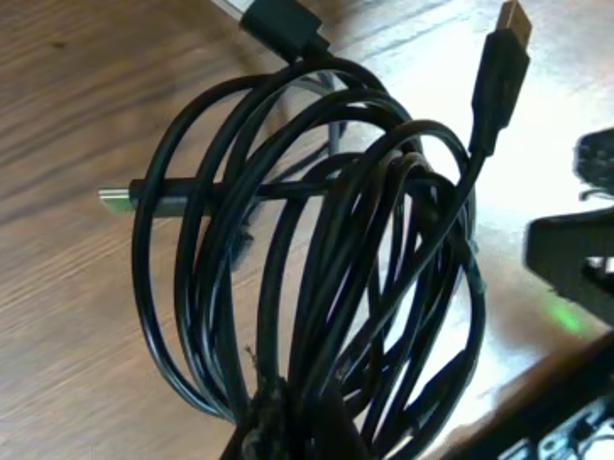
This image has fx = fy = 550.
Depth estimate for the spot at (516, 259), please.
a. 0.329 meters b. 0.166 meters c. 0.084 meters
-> a.
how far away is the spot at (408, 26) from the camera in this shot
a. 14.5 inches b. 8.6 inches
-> b.
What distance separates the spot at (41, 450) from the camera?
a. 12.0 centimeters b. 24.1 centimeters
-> b.
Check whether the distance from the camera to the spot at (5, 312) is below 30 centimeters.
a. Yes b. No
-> a.
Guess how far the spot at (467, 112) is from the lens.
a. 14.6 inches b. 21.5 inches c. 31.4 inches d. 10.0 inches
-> d.
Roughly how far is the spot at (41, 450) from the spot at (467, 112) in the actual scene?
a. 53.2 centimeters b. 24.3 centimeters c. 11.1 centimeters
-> b.
